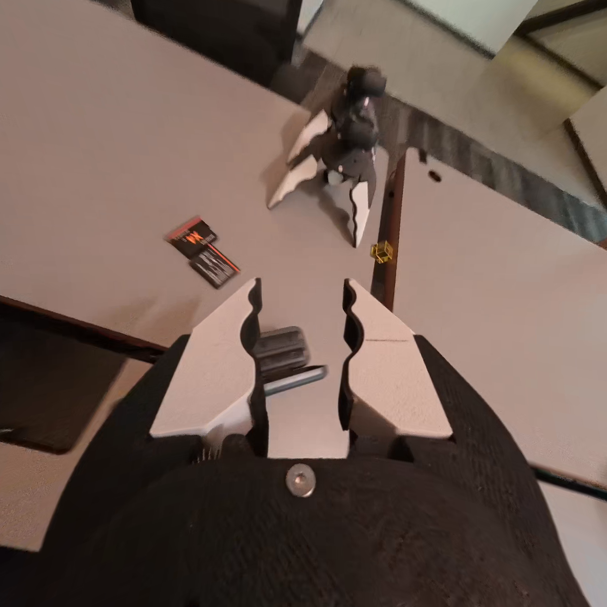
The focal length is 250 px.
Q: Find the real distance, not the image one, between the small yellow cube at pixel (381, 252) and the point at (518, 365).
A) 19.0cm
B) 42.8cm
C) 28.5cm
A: C)
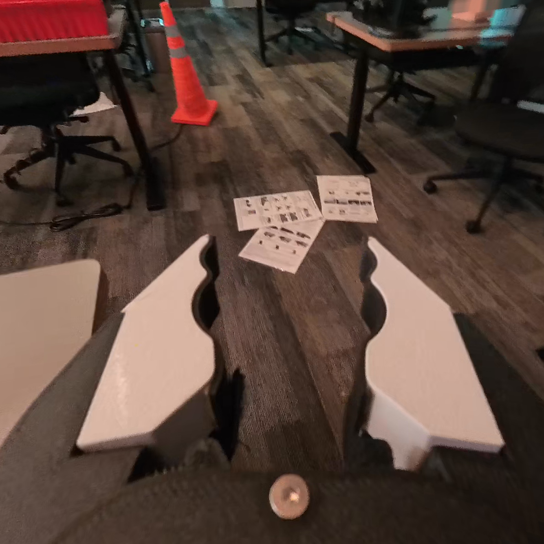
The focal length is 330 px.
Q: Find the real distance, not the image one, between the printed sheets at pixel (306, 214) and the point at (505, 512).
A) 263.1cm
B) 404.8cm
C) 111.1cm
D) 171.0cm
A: D)
